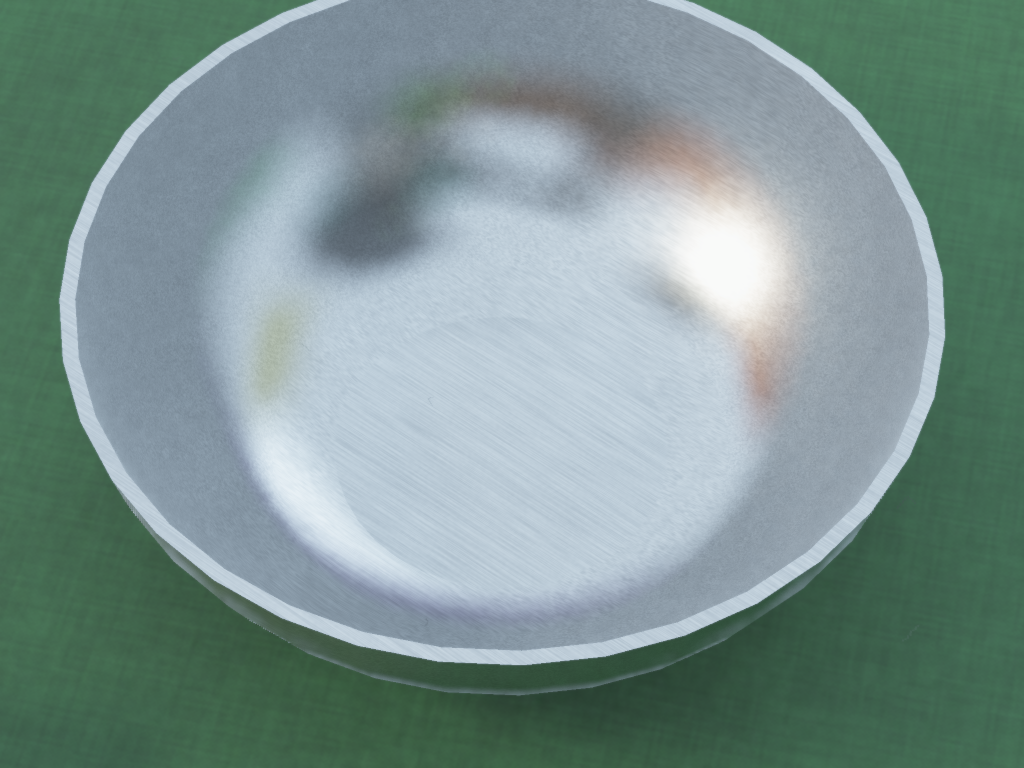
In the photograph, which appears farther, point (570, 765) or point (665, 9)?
point (665, 9)

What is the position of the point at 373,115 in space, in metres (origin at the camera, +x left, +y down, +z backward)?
(0.029, -0.057, -0.670)

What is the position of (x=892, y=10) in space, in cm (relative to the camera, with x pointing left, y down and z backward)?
(-8.8, -8.7, -73.2)

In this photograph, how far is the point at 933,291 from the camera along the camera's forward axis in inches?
23.99

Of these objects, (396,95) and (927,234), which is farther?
(396,95)

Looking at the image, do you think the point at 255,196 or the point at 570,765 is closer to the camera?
the point at 570,765

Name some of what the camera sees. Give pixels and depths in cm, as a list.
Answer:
- bowl (502, 332): 67.0 cm

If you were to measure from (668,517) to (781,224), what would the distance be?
0.219 ft

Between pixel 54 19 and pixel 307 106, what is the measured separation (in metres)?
0.094

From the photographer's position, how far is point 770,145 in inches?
25.80

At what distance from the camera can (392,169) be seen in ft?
2.210

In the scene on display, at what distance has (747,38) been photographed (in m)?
0.648

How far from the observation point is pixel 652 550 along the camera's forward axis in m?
0.636

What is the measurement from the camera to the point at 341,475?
0.647 meters

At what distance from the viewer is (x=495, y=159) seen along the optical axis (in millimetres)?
677

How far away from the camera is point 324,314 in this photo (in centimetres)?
66.7

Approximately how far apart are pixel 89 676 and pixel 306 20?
142 millimetres

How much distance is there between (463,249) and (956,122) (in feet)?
0.393
